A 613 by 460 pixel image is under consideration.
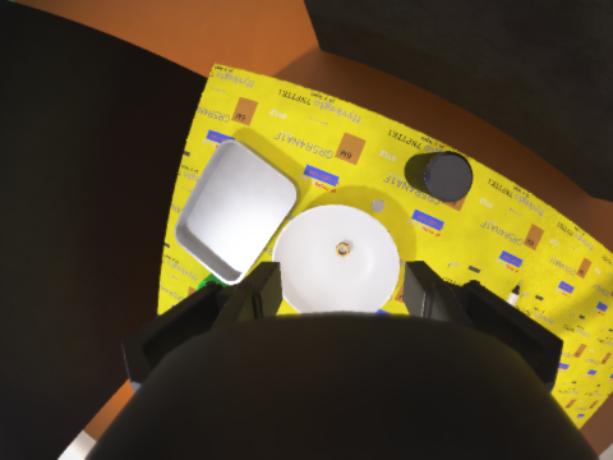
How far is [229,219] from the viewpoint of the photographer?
43.9cm

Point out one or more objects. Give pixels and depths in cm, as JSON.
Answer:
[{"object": "can", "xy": [439, 175], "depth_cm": 24.6}, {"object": "coin", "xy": [377, 206], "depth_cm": 39.4}, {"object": "bowl", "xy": [332, 272], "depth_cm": 42.9}, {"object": "tray", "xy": [235, 210], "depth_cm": 43.3}]

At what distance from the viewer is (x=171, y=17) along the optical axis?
3.111 ft

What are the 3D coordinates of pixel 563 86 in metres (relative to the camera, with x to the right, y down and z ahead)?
(0.536, -0.313, 0.346)

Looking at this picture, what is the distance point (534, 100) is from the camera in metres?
0.49

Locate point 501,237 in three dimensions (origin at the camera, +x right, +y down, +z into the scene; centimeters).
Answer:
(31.2, 1.2, 36.9)

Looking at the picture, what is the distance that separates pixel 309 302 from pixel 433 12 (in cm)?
60.3

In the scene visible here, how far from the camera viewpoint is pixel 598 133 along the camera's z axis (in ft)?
1.27

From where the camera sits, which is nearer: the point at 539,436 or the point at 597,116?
the point at 539,436

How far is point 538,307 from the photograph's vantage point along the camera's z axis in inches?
15.03

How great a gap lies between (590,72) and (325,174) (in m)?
0.54

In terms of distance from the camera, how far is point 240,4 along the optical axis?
89.3 centimetres

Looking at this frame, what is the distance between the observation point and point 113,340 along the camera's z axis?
66.3 cm

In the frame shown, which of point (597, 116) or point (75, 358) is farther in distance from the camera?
point (75, 358)

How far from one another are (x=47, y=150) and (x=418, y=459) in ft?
1.84

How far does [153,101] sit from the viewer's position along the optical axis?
1.741 feet

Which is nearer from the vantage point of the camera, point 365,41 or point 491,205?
point 491,205

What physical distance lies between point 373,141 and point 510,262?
1.008ft
